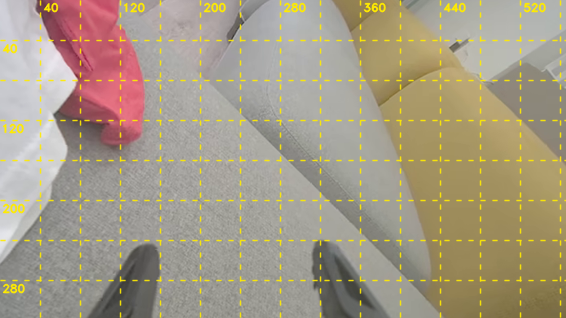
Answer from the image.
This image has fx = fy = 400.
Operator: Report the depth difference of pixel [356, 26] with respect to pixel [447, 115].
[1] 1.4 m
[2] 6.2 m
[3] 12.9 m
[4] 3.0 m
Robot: [1] 1.4 m
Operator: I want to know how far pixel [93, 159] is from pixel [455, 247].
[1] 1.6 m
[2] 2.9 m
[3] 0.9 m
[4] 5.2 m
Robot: [3] 0.9 m
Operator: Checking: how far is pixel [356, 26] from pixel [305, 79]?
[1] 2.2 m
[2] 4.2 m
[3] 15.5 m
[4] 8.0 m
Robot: [1] 2.2 m
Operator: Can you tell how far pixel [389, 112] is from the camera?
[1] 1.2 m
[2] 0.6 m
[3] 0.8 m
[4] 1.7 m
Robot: [4] 1.7 m
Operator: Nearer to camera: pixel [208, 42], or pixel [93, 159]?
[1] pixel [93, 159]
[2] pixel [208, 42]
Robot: [1] pixel [93, 159]
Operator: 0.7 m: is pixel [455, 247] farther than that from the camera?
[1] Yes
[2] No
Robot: [1] Yes
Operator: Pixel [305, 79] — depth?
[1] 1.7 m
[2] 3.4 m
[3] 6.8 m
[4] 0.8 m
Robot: [4] 0.8 m
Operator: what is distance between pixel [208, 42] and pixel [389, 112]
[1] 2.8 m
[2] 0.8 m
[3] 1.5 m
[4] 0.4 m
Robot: [2] 0.8 m
